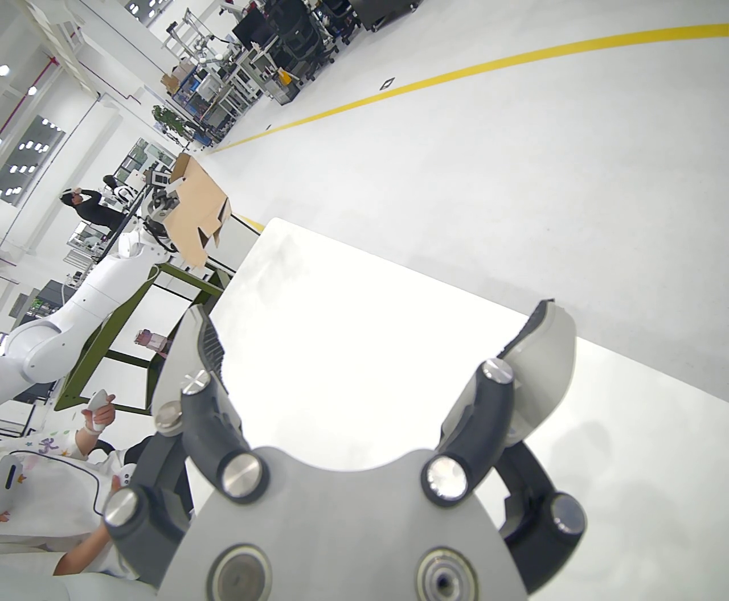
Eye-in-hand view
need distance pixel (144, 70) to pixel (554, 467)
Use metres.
7.25
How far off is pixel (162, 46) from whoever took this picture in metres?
4.65
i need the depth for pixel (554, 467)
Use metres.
0.22
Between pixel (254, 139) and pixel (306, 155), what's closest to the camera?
pixel (306, 155)
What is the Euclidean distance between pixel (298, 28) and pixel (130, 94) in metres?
4.41
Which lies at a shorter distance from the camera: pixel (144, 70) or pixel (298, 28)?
pixel (298, 28)
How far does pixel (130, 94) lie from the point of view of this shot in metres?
5.23
